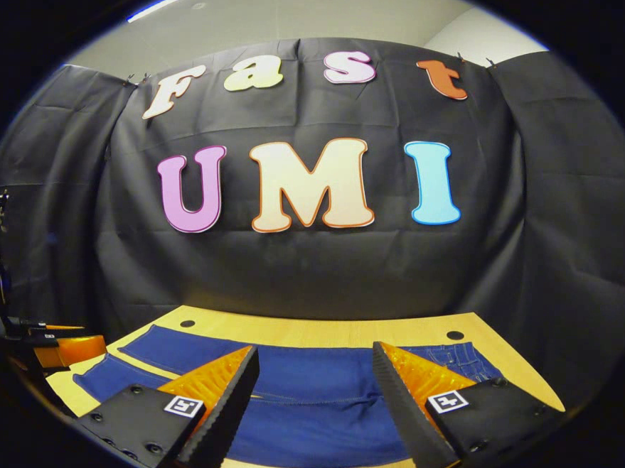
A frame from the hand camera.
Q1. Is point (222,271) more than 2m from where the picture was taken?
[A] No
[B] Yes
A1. A

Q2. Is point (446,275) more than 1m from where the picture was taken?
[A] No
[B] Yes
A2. A

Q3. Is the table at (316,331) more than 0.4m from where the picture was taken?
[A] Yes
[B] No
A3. A

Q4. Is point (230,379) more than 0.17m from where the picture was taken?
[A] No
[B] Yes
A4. A

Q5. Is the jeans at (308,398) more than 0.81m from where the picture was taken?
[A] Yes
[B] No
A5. B

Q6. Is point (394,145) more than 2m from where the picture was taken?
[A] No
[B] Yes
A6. A

